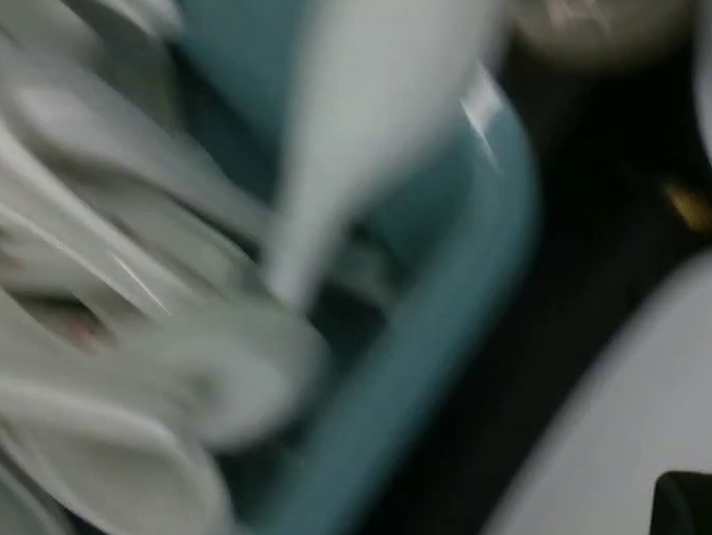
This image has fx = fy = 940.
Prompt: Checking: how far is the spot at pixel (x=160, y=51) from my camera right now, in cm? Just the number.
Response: 27.3

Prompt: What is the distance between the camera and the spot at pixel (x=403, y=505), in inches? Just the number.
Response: 10.6

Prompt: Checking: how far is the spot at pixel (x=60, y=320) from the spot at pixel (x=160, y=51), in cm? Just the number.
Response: 8.2

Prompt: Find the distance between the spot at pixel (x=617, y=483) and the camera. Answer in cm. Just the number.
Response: 26.9

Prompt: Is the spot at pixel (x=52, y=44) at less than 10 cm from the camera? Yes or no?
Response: no

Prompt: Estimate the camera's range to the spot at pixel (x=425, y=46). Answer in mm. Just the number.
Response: 192

